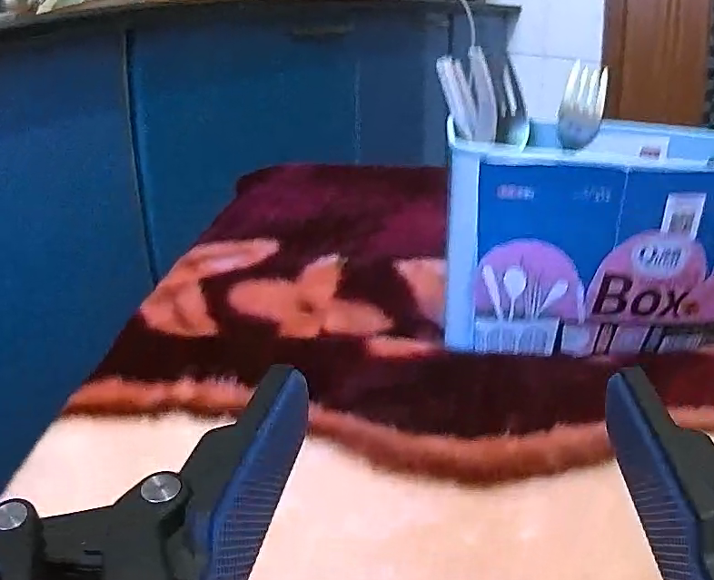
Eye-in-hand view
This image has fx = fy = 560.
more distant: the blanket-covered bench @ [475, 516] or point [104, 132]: point [104, 132]
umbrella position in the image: no umbrella visible
